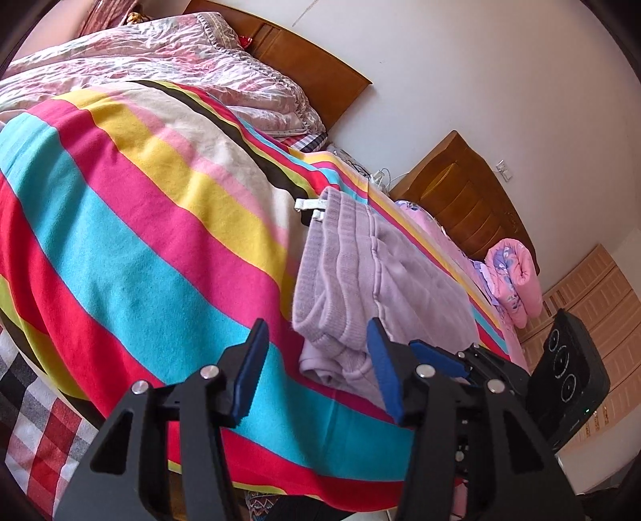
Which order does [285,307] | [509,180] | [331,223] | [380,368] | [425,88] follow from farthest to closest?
[509,180]
[425,88]
[331,223]
[285,307]
[380,368]

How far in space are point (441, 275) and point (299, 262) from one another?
22.3cm

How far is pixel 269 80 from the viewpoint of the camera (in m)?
1.019

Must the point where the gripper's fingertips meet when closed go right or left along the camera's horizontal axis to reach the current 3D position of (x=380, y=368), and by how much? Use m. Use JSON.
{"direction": "right", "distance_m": 0.026}

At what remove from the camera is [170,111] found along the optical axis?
0.212 metres

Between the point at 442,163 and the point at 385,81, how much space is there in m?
0.664

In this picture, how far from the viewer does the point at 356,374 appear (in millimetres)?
159

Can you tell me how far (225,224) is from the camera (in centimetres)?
19.0

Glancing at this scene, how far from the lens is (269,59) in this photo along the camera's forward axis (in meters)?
1.155

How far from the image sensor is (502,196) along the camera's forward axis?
147.3 cm

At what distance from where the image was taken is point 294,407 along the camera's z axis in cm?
14.8

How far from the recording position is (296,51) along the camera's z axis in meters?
1.114

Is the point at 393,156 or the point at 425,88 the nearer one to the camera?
the point at 425,88

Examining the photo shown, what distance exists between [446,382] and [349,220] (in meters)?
0.198

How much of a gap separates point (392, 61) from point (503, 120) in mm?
898

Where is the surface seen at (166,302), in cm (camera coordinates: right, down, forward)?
(-9.5, 2.4, 13.1)

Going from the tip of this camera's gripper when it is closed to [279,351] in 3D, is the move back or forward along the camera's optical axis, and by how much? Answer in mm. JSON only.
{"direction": "forward", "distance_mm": 28}

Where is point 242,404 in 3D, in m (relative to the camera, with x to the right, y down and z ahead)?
(-0.025, 0.046, 0.068)

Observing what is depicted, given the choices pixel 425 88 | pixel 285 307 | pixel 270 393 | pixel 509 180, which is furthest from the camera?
pixel 509 180

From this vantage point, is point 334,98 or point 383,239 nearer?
point 383,239

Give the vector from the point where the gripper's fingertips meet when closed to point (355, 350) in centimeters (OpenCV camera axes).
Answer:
(2.6, 2.6, 3.2)

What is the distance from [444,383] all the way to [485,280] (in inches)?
73.69

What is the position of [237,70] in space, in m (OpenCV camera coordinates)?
(-0.424, -1.000, 0.931)

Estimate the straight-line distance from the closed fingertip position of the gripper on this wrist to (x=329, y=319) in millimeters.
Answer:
24

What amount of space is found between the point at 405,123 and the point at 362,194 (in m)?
1.287

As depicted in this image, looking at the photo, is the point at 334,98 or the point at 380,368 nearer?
the point at 380,368

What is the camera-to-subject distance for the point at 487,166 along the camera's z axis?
1375 mm
